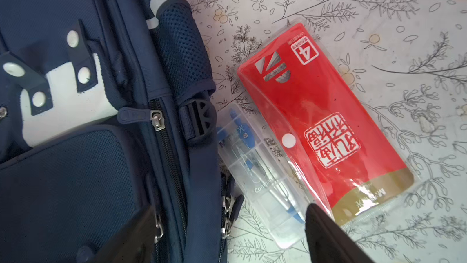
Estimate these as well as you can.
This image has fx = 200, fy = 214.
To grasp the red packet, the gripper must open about eight centimetres.
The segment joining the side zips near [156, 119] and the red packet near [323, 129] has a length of fourteen centimetres.
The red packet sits seventeen centimetres from the camera.
